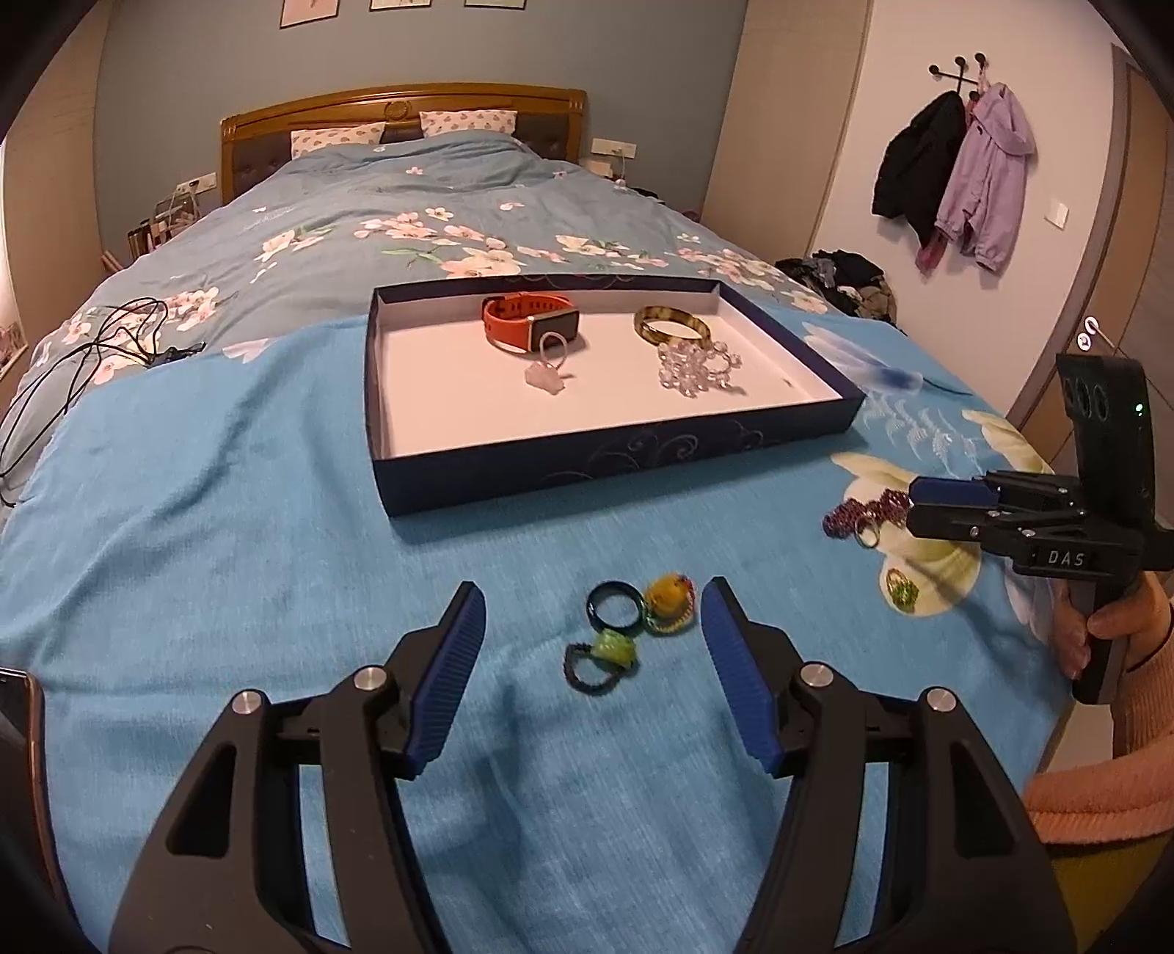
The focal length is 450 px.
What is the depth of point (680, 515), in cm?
20.6
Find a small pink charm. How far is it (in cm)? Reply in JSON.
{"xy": [547, 371], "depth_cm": 26.6}
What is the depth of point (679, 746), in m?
0.129
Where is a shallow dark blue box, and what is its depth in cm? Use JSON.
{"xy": [610, 470], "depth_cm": 21.2}
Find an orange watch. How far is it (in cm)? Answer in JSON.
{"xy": [529, 323], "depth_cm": 27.0}
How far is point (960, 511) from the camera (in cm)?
17.1
